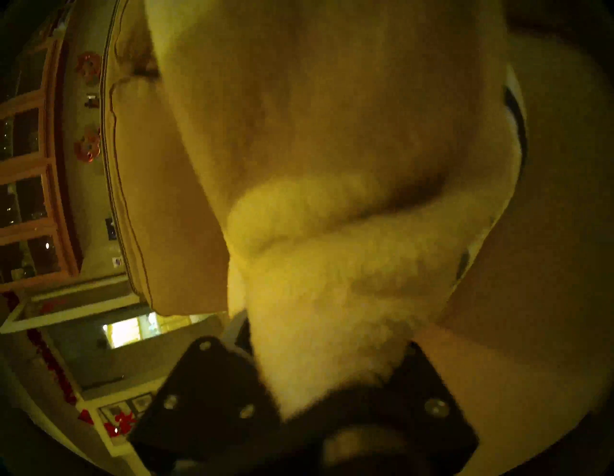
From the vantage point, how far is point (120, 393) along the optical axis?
2210 mm

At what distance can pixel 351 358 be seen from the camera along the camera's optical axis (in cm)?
6.6

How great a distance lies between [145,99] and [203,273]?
1.391 ft

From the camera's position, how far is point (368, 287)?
0.229 ft

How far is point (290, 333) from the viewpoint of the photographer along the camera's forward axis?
70 millimetres

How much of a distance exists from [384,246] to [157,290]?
70.5cm

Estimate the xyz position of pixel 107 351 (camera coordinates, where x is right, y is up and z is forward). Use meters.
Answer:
(-2.599, -1.469, 2.536)

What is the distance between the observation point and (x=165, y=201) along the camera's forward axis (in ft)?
1.64

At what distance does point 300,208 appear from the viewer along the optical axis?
7.4cm

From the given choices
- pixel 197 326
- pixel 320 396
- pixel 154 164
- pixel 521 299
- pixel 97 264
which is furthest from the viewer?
pixel 197 326

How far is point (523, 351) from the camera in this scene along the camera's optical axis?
128 millimetres

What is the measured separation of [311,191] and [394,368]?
2.44 inches

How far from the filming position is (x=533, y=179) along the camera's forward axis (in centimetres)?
11.7

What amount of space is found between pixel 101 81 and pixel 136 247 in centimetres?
50.0

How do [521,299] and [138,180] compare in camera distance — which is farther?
[138,180]

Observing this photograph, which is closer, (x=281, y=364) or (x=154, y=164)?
(x=281, y=364)

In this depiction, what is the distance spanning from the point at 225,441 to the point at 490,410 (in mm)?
214

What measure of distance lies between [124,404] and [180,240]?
323.4 centimetres

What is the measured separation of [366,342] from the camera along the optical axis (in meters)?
0.07

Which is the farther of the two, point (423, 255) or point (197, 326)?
point (197, 326)

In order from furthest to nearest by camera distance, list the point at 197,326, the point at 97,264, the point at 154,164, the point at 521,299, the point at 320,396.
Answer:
the point at 197,326
the point at 97,264
the point at 154,164
the point at 521,299
the point at 320,396

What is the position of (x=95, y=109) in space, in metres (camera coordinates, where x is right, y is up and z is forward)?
(-1.562, 0.953, 1.362)

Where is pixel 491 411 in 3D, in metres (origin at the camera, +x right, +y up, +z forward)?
(0.148, -0.139, 0.147)
